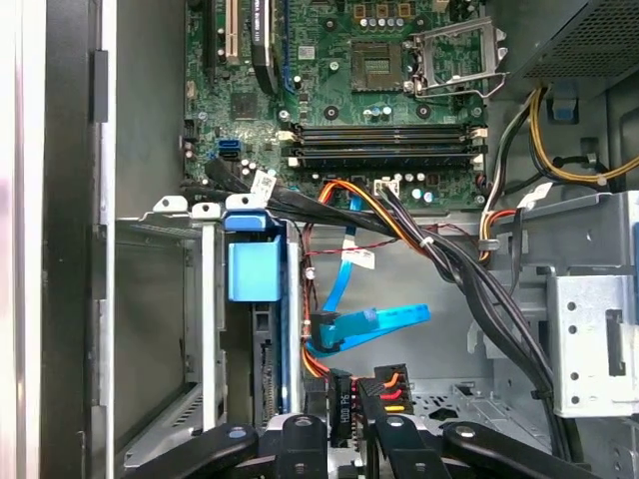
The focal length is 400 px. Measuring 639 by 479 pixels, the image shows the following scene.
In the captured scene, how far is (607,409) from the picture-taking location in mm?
168

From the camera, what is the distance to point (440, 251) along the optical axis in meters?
0.26

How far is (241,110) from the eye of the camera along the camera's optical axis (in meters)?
0.32

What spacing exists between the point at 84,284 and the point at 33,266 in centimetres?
2.3

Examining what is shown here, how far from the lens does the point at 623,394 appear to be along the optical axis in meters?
0.17

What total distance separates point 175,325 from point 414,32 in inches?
11.97

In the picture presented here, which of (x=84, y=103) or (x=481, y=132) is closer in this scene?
(x=84, y=103)

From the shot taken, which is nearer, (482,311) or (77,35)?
(77,35)

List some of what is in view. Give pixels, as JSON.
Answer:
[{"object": "black cable connector", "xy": [353, 394]}]

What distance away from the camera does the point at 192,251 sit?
332 mm

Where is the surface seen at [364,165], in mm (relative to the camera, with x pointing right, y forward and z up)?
(37, 308, 61)

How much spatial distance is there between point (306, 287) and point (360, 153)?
4.71 inches

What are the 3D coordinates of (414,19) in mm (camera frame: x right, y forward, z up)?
(81, 324, 185)

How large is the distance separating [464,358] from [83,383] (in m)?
0.28

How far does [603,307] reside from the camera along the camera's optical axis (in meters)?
0.17

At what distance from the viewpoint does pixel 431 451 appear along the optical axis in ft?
0.31

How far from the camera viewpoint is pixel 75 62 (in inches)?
6.45

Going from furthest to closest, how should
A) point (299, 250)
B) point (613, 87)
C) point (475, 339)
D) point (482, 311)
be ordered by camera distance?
point (613, 87), point (475, 339), point (482, 311), point (299, 250)
